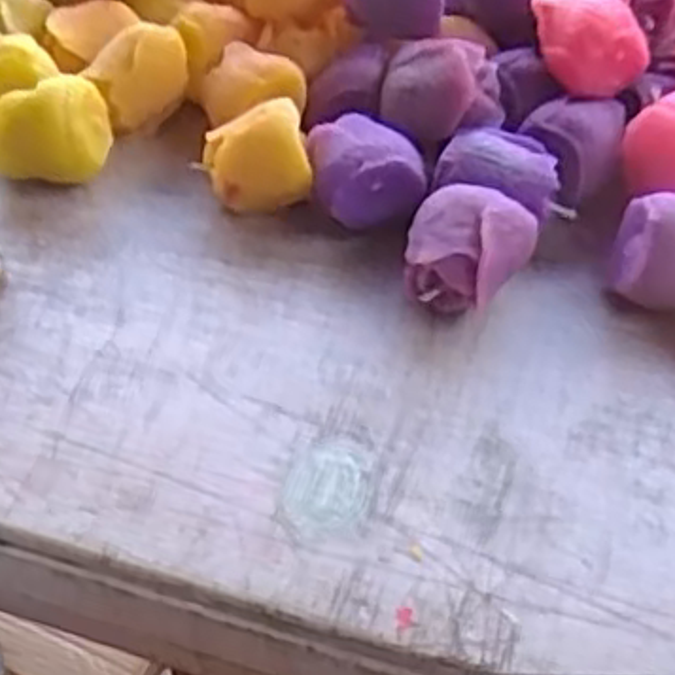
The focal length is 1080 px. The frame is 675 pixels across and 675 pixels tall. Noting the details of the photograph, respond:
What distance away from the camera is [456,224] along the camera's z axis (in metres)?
0.367

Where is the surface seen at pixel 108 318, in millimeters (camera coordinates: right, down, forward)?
(-79, -6, 372)

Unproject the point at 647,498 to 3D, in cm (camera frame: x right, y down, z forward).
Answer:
(9.3, 4.9, 32.7)

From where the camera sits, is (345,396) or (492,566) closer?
(492,566)

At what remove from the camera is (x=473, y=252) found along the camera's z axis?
1.190 ft

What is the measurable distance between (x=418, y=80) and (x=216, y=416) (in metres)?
0.151

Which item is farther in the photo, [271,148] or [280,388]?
[271,148]

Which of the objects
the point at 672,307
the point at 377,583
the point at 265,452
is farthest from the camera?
the point at 672,307

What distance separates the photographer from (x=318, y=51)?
0.448 metres

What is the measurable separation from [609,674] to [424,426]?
0.097 metres

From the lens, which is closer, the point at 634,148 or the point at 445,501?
the point at 445,501

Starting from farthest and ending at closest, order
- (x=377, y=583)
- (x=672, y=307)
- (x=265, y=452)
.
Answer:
(x=672, y=307)
(x=265, y=452)
(x=377, y=583)

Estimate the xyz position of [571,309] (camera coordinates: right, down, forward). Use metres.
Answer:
(0.082, -0.009, 0.390)

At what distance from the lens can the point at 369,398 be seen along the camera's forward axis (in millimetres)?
351

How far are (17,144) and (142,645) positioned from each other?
0.201 m

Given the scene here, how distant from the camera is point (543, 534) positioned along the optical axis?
315 mm

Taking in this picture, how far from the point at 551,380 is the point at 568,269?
0.063 metres

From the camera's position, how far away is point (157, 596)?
0.997 feet

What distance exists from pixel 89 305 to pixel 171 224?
0.052m

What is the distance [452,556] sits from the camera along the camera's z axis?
1.007 ft

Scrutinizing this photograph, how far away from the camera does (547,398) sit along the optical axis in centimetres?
35.1

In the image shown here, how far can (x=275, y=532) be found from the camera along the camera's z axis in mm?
312

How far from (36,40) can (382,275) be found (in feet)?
0.583
